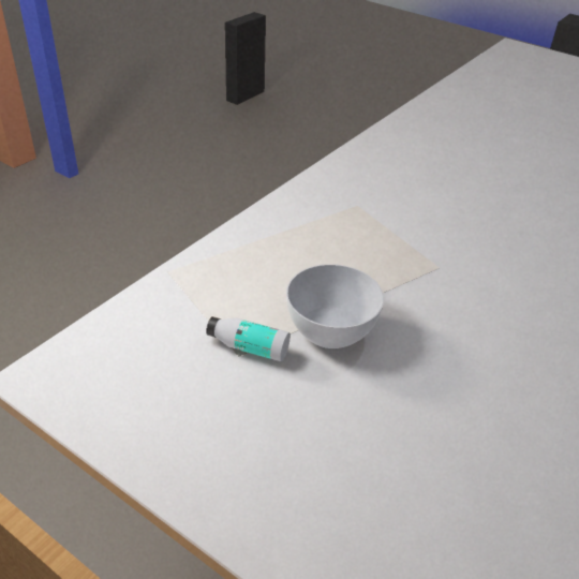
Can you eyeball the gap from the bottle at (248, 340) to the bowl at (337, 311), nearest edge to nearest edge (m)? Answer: 0.014
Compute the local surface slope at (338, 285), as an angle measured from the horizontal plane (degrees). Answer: 69
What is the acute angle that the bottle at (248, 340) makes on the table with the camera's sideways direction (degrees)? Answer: 19
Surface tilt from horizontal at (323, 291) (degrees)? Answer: 63
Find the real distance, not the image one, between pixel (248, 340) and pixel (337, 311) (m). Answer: 0.173
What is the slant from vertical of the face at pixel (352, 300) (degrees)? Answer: 31
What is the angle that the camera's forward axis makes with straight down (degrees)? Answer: 50
